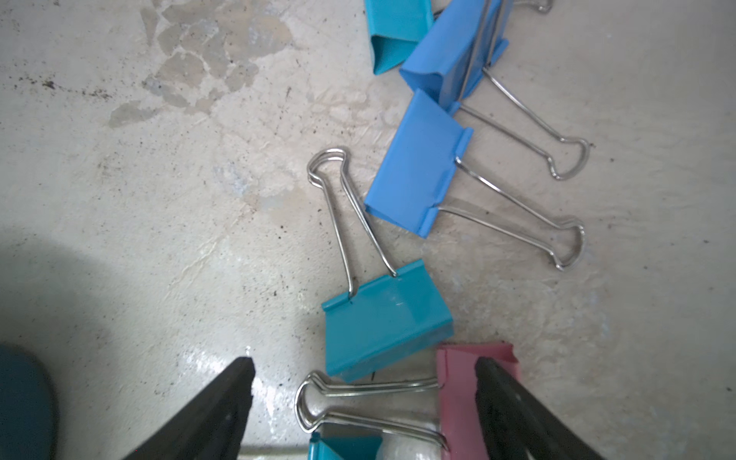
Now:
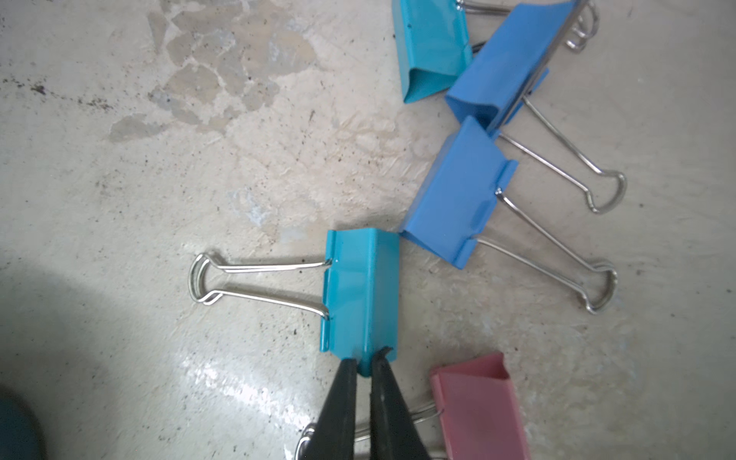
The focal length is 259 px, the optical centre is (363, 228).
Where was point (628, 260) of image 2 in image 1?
[599, 214]
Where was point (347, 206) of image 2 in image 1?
[321, 174]
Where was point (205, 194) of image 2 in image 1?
[193, 170]
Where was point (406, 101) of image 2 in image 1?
[376, 72]
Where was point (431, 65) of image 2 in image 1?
[393, 32]
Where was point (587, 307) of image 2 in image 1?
[555, 263]
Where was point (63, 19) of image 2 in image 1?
[69, 21]
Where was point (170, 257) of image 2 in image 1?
[163, 228]
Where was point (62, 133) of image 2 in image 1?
[69, 122]
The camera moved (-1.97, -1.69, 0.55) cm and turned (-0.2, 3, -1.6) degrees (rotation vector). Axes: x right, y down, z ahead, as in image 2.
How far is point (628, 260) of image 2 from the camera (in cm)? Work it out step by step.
Same point in image 1: (599, 214)
Lens distortion: small
Corrected for the turn = (599, 214) rotated by (0.2, -3, 1.6) degrees = (576, 220)
Shift in x = 576 - 628 = -52 px
Pixels from centre = 576 - 363 = 213 px
Depth = (focal length · move right - pixels from centre · move ahead) / shift = (259 · (-1.97) - 213 · 0.55) / (-52) = (-510.23 - 117.15) / (-52) = -627.38 / (-52) = 12.1 cm
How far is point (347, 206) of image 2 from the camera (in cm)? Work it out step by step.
Same point in image 1: (321, 174)
Lens distortion: small
Corrected for the turn = (321, 174) rotated by (0.2, -3, 1.6) degrees = (308, 171)
Shift in x = 308 - 347 = -39 px
Pixels from centre = 308 - 363 = -55 px
Depth = (focal length · move right - pixels from centre · move ahead) / shift = (259 · (-1.97) - (-55) · 0.55) / (-39) = (-510.23 - (-30.25)) / (-39) = -479.98 / (-39) = 12.3 cm
